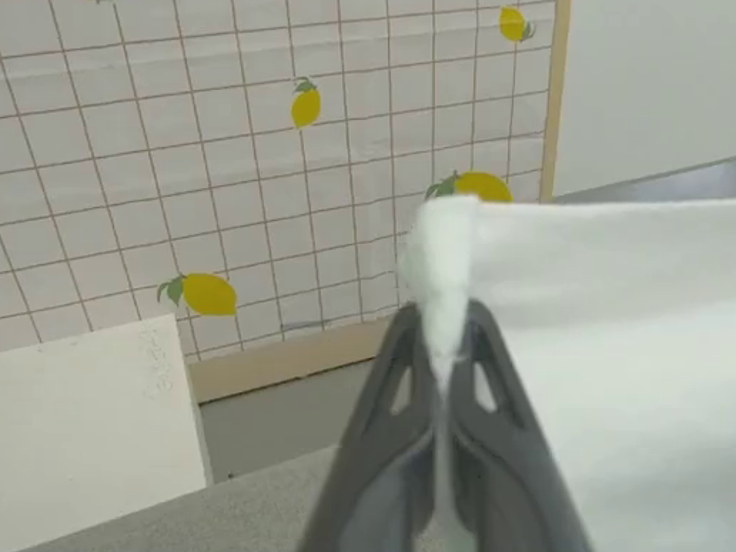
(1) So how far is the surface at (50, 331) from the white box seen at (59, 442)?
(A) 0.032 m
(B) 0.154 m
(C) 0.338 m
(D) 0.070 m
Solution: B
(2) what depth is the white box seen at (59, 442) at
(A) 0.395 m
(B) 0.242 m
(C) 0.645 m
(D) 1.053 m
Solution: C
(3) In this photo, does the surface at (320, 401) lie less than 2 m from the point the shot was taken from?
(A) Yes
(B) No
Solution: A
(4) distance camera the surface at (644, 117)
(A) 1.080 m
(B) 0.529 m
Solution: A
